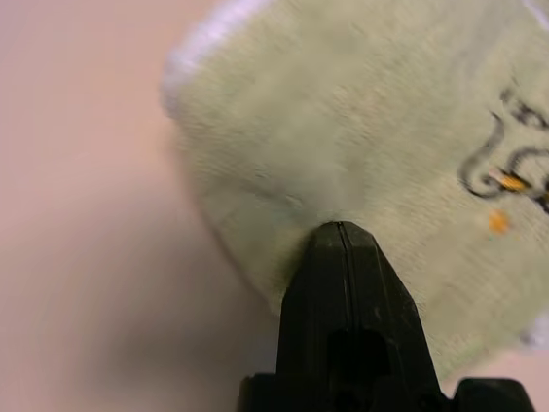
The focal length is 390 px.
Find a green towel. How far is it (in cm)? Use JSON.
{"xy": [395, 98], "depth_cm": 11.8}
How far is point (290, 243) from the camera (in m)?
0.113
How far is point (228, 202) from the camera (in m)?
0.113
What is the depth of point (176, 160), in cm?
14.7
